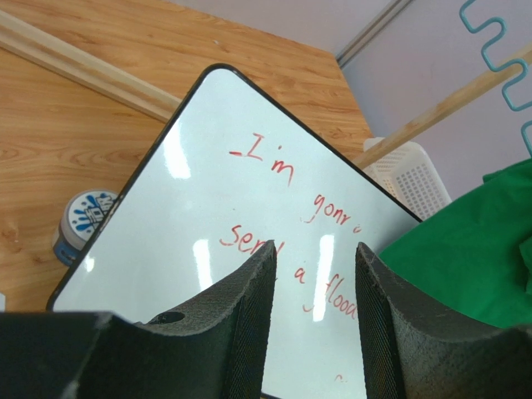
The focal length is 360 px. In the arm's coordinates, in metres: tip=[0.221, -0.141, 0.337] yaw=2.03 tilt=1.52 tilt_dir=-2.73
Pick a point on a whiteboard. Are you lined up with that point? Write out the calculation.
Whiteboard: pixel (241, 182)
Going straight down, the gripper lands at: (107, 368)
Gap right in the image ≈ 0.044 m
Gap up in the image ≈ 0.169 m
Image right, in the arm's axes = (cos(yaw), sin(yaw)) = (cos(2.03), sin(2.03)) = (-0.443, 0.896)
Image up, in the arm's axes = (-sin(yaw), cos(yaw)) = (-0.896, -0.443)
Move = gap right · image right + gap up · image up = 0.044 · (-0.443, 0.896) + 0.169 · (-0.896, -0.443) = (-0.171, -0.035) m
Target = tip + move = (0.221, -0.141) + (-0.171, -0.035) = (0.050, -0.176) m
Distance to move = √((-0.171)² + (-0.035)²) = 0.175 m
Lined up (within 0.02 m)? 0.175 ≥ 0.02, so no
